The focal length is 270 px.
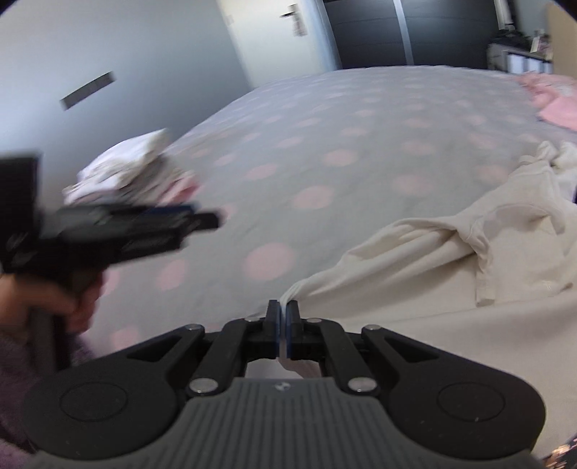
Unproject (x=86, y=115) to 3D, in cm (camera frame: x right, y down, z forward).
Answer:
(-130.9, -84.5, 127.9)

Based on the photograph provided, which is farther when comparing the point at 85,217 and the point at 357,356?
the point at 85,217

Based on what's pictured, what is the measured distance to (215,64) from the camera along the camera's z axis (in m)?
2.066

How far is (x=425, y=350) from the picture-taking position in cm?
7.0

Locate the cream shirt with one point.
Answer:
(426,260)

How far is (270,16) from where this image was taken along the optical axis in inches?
73.81

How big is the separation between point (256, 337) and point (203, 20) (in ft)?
9.170

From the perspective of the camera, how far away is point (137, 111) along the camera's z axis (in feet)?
5.256

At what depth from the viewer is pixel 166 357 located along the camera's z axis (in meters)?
0.066

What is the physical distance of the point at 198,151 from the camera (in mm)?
874

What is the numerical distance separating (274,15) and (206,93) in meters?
1.017

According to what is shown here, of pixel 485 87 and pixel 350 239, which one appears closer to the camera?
pixel 350 239

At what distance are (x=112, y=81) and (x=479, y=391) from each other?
7.059 ft

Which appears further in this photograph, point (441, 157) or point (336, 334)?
point (441, 157)

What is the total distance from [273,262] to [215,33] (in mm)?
2641

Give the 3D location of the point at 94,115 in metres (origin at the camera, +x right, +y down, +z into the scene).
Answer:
(-1.273, -0.856, 1.332)

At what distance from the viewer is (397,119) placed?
25.08 inches

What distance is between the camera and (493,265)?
0.750ft
